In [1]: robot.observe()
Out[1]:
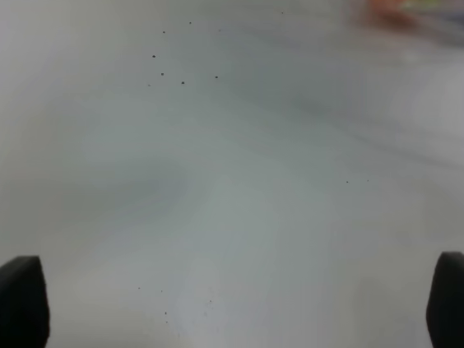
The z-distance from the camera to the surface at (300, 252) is 0.414 m.
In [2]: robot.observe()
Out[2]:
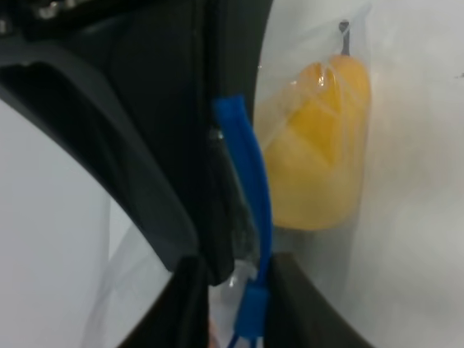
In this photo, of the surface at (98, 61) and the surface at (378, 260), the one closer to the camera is the surface at (98, 61).
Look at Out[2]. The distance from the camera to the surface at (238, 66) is 0.090 m.
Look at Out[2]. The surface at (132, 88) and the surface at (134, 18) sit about 0.011 m from each other.
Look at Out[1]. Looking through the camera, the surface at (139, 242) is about 0.421 m away.
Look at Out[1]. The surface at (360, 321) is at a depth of 0.378 m.
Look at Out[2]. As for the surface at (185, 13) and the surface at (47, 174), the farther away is the surface at (47, 174).
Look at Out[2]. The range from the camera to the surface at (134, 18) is 0.071 m.
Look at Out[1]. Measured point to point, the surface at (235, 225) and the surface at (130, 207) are 0.093 m apart.
